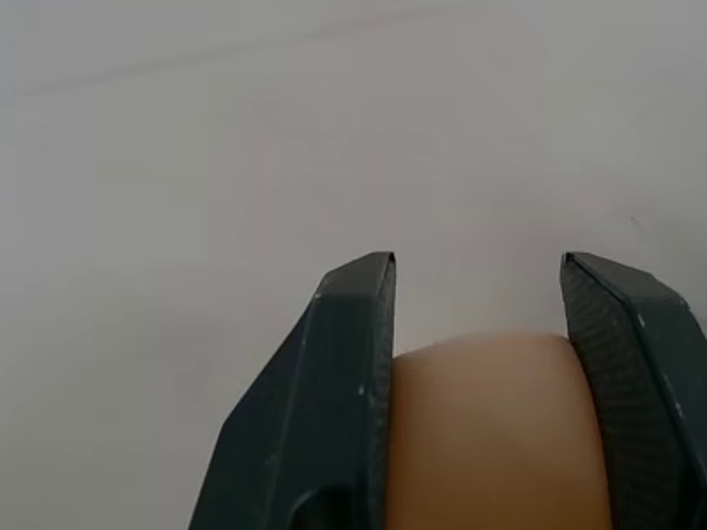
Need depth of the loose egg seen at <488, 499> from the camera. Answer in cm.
7.1

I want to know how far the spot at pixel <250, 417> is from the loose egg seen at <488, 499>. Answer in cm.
2.6

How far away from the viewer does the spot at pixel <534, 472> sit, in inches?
2.9

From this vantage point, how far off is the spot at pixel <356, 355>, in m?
0.070

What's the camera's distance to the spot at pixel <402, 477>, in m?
0.074

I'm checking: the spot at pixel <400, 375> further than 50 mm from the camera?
yes

